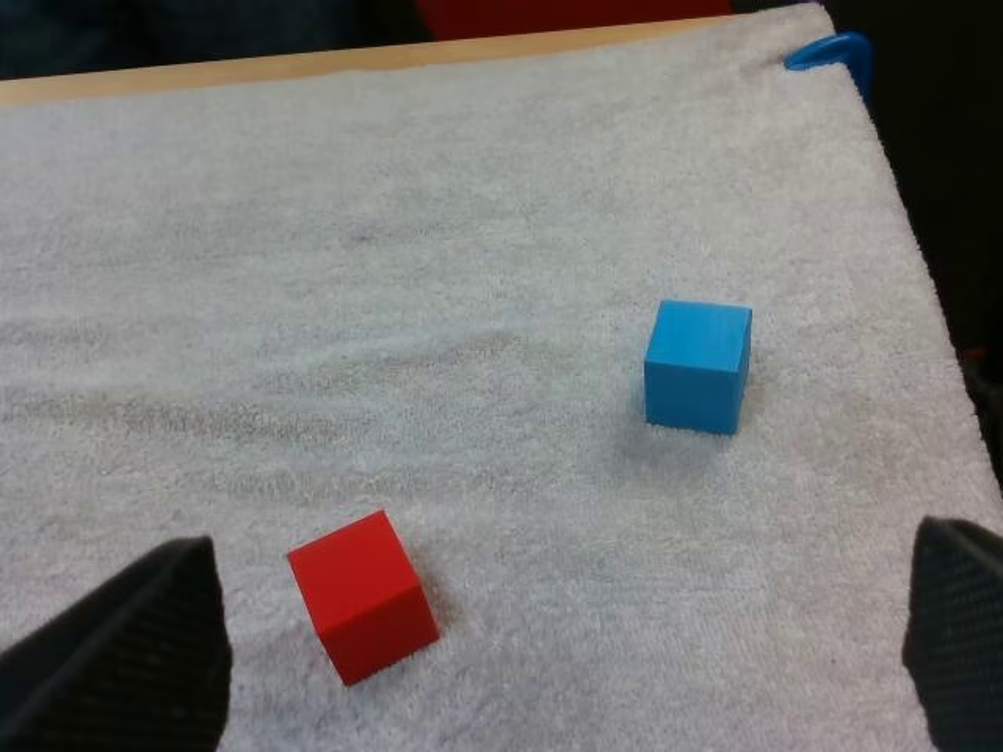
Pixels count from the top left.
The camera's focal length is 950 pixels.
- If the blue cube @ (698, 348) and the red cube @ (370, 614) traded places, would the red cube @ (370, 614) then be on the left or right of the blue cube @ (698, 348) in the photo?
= right
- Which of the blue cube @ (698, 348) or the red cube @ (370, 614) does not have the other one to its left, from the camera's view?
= the red cube
